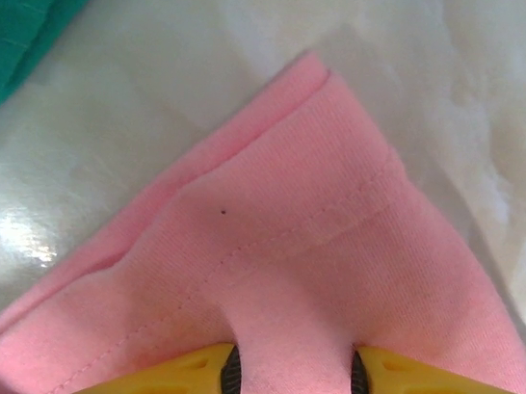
Input: How far must I push the gripper forward so the fingertips line up with the pink cloth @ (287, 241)? (Unit: mm) A rough figure will do. Digits only.
Output: 9
Input: What move in the plane perpendicular to the gripper's axis makes the tool tip face the pink cloth head-on? (Unit: mm) A rough figure will do. Digits only. Use signs: + is left and up.
Output: +2, +29
